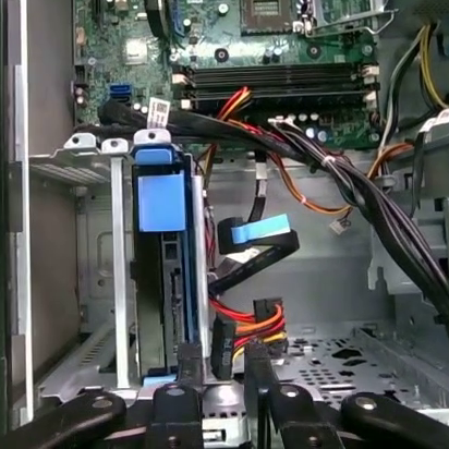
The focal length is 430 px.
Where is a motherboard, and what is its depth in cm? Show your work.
Pixel: (193, 13)
Edges: (75, 37), (376, 37)
Size in the image = 376 − 75 = 301 px
Real size ≈ 24.3 cm
Distance = focal length × real size ÷ size in the image = 430 × 24.3 ÷ 301 = 34.7 cm
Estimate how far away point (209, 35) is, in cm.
35.2
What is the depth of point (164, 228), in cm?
20.2
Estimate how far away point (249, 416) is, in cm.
13.1
